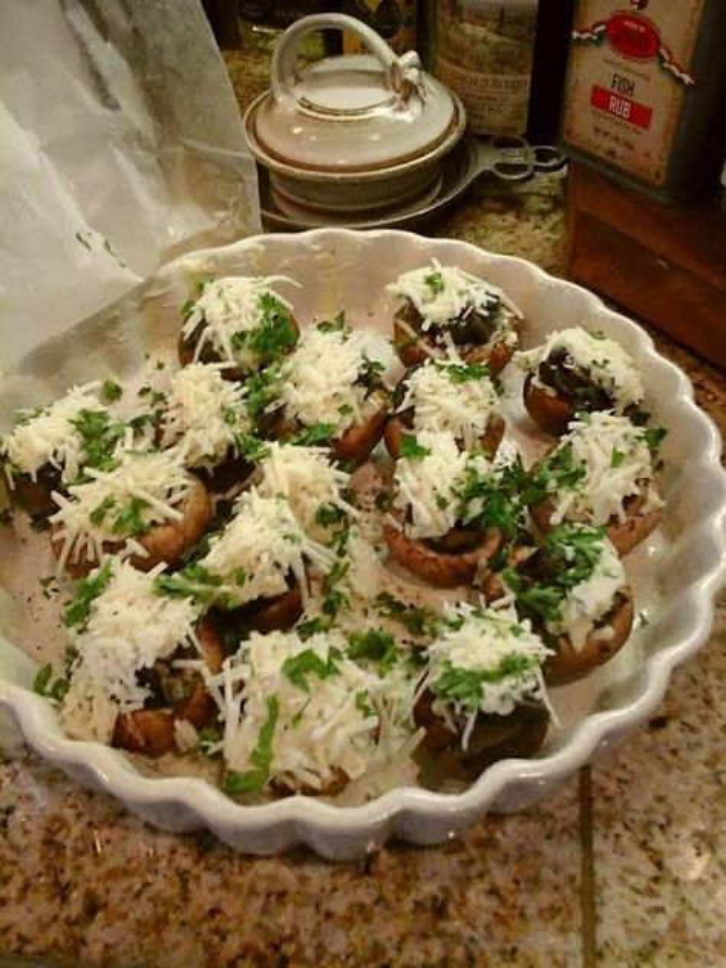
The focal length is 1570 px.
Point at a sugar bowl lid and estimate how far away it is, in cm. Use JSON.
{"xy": [349, 107], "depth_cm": 74.3}
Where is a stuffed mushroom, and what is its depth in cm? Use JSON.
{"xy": [137, 660], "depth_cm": 53.5}
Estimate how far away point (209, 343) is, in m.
0.665
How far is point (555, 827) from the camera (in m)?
0.534
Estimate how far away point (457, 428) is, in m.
0.621
